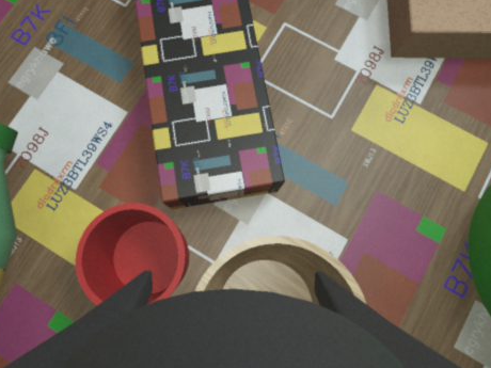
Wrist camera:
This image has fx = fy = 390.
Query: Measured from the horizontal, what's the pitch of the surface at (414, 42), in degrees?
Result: 90
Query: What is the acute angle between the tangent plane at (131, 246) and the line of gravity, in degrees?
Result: 90
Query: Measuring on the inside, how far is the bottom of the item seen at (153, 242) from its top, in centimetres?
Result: 4.5
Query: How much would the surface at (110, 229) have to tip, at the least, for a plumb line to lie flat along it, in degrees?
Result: 3
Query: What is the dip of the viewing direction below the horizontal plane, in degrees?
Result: 79
